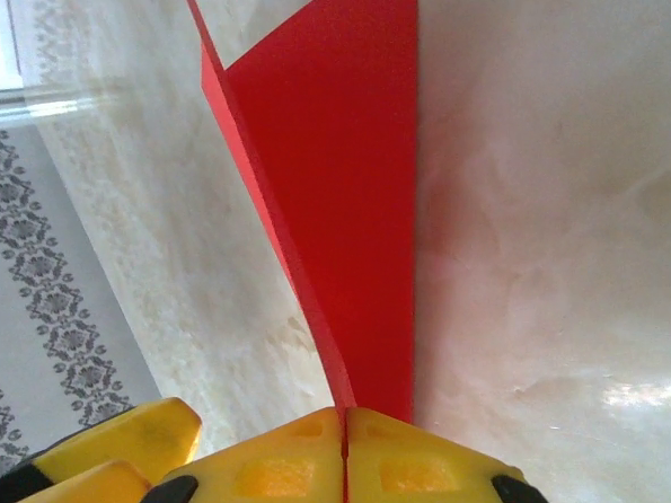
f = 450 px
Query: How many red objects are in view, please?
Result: Just one.
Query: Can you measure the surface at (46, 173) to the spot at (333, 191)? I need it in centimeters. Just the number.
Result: 71.8
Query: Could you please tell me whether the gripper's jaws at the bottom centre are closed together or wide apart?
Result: The jaws are closed together.
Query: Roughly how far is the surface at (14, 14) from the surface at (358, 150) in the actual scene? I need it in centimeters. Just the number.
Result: 56.7
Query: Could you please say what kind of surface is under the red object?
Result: A shiny, cream-coloured surface with a marbled look is under the red object.
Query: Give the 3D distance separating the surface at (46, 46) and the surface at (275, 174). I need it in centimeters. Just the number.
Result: 42.0
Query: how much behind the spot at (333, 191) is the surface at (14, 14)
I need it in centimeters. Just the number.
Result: 36.0
